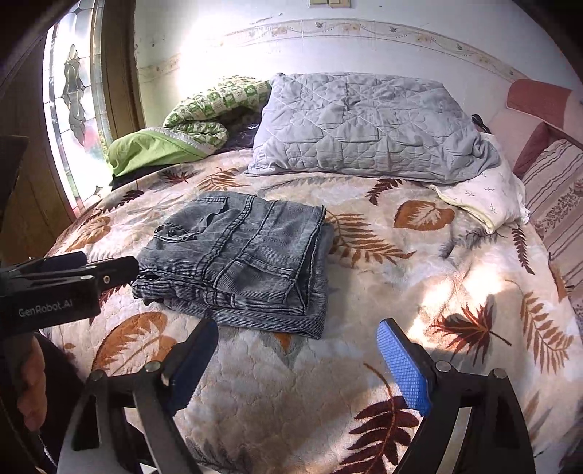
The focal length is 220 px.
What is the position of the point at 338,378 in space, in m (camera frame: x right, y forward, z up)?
(0.036, 0.168, -0.102)

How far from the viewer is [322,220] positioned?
28.5cm

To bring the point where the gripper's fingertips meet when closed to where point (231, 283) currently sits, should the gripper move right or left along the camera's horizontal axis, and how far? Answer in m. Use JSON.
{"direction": "left", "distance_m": 0.059}

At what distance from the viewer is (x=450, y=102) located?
39.6cm

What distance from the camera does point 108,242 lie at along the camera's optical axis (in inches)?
13.08

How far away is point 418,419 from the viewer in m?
0.129

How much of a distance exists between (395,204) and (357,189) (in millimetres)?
88

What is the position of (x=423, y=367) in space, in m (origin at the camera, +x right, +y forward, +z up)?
(0.049, 0.068, -0.042)

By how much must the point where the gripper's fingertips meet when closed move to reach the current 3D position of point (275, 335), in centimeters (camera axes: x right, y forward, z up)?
(-2.0, 7.2, -3.7)

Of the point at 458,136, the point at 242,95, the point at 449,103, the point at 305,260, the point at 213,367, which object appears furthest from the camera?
the point at 242,95

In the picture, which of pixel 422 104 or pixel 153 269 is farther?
pixel 422 104

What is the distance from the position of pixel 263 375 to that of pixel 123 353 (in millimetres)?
166

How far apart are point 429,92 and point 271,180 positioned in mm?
512

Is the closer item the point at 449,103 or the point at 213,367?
the point at 213,367

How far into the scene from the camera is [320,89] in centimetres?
48.8

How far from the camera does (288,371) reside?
0.575 feet

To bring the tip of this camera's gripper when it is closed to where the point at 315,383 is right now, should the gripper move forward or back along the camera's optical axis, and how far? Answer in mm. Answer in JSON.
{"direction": "forward", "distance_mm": 37}

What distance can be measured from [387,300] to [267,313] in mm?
129

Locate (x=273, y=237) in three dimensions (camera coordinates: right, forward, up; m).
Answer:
(-0.026, 0.257, 0.023)

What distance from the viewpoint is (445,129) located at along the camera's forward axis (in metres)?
0.356

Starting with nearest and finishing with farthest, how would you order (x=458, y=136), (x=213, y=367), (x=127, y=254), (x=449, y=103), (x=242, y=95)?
(x=213, y=367), (x=127, y=254), (x=458, y=136), (x=449, y=103), (x=242, y=95)

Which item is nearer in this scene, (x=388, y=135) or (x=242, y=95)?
(x=388, y=135)

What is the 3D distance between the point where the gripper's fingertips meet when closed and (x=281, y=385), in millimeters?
81

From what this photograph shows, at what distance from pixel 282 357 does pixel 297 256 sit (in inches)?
4.10

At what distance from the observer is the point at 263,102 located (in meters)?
0.605

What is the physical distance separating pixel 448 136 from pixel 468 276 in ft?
1.062

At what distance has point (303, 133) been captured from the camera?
0.458 meters
